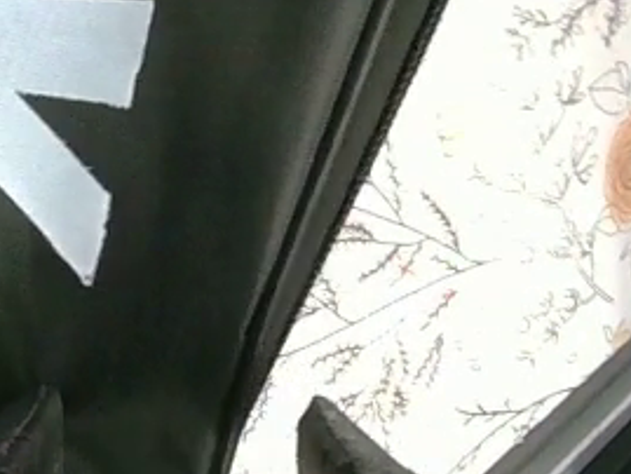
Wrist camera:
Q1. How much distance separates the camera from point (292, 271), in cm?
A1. Around 20.0 cm

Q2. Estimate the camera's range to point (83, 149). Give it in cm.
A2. Around 14.9 cm

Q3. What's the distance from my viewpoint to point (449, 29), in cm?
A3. Around 24.6 cm

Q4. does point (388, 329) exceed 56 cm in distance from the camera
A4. Nope

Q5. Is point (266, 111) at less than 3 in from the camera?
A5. Nope

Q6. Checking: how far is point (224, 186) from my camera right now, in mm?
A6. Around 170 mm

